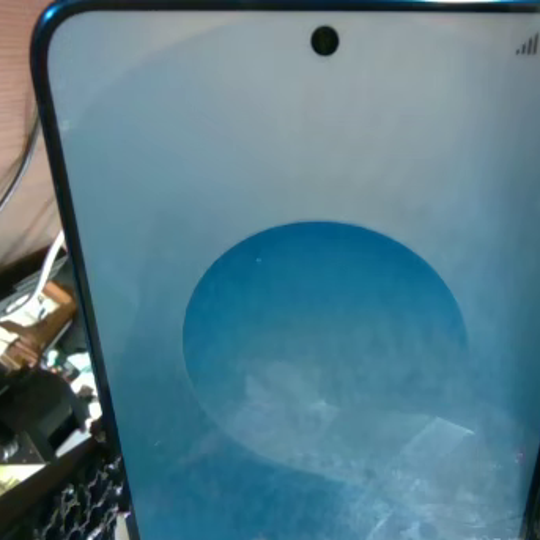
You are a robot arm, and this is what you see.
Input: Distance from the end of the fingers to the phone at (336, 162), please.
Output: approximately 2.2 inches
